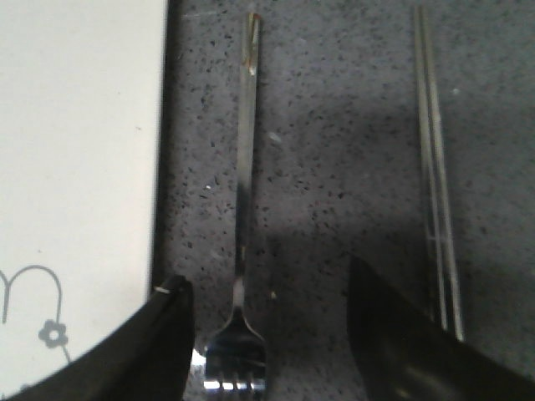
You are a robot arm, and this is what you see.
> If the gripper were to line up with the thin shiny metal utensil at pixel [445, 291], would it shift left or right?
Right
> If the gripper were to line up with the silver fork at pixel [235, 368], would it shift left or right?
Left
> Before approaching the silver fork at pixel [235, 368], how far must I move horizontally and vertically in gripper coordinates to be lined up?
Left: 15 mm and down: 51 mm
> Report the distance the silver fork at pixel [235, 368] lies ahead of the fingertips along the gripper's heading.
29 mm
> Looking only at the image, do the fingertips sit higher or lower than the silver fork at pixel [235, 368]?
Higher
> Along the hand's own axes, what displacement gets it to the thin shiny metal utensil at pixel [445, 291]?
Right: 73 mm, down: 31 mm and forward: 53 mm
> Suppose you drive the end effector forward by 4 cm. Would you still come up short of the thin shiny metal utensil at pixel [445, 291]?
Yes
